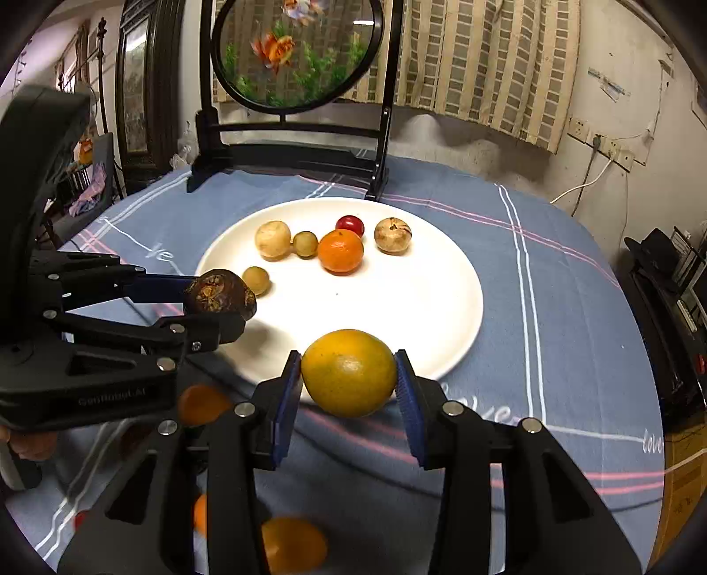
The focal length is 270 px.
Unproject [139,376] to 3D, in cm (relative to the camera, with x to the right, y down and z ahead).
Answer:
(-6.6, 2.7, 6.3)

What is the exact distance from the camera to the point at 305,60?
0.30m

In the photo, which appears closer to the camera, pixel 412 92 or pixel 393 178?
pixel 393 178

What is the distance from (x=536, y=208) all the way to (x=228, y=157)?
1.951 feet

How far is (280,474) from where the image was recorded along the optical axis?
0.439 ft

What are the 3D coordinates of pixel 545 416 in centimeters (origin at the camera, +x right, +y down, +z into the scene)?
(15.5, 10.1, 15.5)

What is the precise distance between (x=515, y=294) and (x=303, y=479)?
0.26m

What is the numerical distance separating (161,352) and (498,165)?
108.3 centimetres

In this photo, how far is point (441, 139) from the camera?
859mm

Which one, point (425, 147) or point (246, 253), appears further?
point (425, 147)

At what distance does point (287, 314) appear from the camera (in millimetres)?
225

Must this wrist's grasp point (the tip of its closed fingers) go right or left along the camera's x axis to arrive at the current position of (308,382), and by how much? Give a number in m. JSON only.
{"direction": "left", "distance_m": 0.018}

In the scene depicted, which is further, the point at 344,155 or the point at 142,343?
the point at 344,155

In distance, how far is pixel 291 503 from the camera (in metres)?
0.12

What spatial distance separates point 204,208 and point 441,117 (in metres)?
0.87

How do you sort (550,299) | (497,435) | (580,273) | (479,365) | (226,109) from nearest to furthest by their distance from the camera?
(497,435)
(479,365)
(550,299)
(580,273)
(226,109)

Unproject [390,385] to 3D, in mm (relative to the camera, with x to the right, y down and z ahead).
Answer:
(16, 38, 101)

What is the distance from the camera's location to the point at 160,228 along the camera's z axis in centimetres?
32.1

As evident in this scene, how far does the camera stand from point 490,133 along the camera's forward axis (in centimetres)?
76.5

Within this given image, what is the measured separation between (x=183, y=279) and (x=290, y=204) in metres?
0.19

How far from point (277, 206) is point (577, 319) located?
372mm

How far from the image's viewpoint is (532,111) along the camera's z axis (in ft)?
1.88

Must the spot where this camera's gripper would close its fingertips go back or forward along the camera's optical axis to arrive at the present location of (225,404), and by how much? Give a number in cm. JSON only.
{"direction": "forward", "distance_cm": 1.9}

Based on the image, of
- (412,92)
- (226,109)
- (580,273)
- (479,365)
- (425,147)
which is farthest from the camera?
(226,109)

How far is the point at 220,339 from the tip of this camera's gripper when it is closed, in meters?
0.07

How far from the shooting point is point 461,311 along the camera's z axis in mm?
216

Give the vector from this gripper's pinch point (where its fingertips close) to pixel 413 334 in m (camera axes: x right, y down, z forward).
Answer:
(0.051, 0.001, 0.087)
